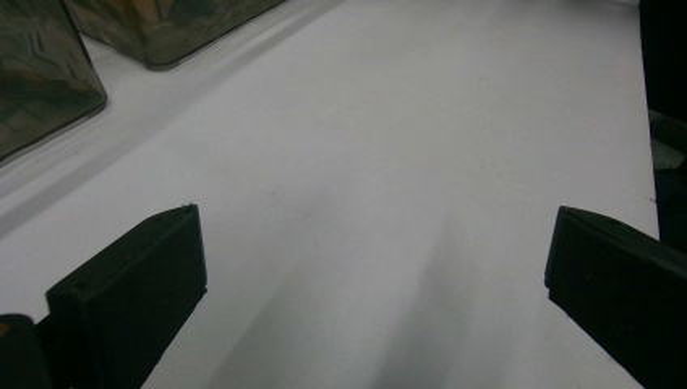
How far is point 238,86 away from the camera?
0.196m

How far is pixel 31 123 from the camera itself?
0.146 metres

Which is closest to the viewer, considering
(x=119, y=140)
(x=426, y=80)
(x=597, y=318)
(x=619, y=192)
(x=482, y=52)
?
(x=597, y=318)

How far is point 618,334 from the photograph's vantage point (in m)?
0.067

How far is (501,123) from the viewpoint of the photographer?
0.207 m

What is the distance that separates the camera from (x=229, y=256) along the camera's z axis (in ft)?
0.438

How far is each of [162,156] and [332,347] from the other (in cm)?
11.2

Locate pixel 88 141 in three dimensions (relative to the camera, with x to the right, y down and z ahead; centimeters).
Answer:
(-11.6, -2.4, 15.8)

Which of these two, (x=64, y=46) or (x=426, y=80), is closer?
(x=64, y=46)

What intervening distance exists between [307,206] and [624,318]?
11.2cm

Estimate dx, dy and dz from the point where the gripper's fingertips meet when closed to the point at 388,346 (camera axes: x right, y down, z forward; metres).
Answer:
(0.006, 0.045, 0.008)

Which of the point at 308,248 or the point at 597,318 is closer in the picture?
the point at 597,318

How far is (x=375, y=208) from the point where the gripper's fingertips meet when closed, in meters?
0.043

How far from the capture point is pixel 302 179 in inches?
6.36

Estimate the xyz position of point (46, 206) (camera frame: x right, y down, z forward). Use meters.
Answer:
(-0.116, 0.005, 0.136)

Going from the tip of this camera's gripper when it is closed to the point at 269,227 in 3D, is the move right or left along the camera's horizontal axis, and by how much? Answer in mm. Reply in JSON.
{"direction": "left", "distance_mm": 40}

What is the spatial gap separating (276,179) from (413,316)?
8.3 centimetres

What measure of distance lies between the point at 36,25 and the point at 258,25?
132 mm

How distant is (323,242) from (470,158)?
95 mm

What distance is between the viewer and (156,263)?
0.226 feet

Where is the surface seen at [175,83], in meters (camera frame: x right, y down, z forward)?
(-0.092, -0.061, 0.191)

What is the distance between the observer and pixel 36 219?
0.132 m

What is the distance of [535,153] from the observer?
0.195 meters

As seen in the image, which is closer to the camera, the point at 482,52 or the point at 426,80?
the point at 426,80

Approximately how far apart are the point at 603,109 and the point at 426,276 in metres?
0.189

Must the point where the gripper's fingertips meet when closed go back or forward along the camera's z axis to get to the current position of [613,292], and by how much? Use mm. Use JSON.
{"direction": "back", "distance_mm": 46}

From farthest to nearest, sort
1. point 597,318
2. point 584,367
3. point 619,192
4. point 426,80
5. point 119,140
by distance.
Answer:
point 426,80 → point 619,192 → point 119,140 → point 584,367 → point 597,318
